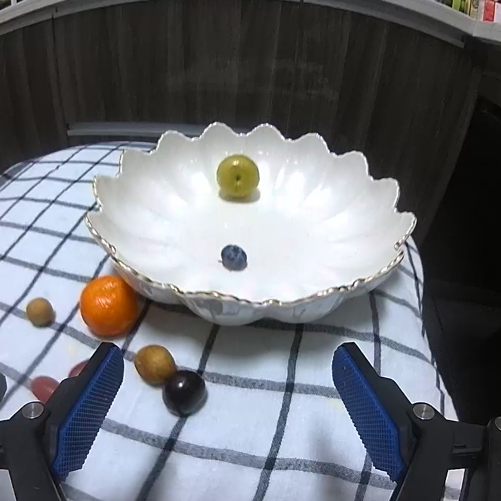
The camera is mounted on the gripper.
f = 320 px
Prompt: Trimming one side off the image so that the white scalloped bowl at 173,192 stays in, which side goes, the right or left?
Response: right

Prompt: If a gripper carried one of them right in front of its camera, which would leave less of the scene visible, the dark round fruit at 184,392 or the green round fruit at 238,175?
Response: the green round fruit

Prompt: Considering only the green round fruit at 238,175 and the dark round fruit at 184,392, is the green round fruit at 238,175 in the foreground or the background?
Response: the background

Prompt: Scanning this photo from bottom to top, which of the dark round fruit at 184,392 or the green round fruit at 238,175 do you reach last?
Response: the green round fruit

